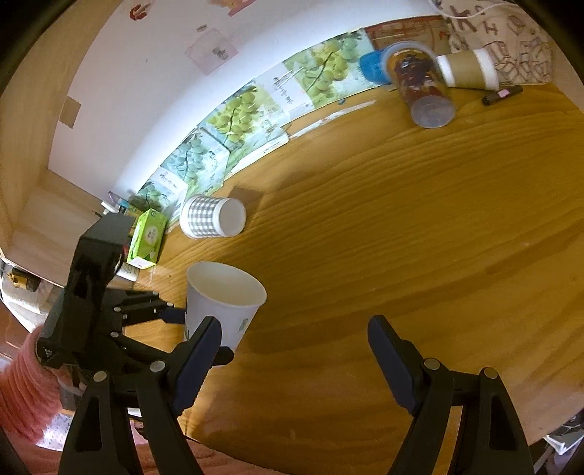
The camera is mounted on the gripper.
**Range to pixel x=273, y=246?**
That's 272 mm.

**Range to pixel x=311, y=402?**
That's 178 mm.

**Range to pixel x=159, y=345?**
That's 350 mm.

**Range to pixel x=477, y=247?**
That's 146 mm.

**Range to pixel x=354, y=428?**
That's 148 mm.

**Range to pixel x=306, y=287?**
That's 227 mm.

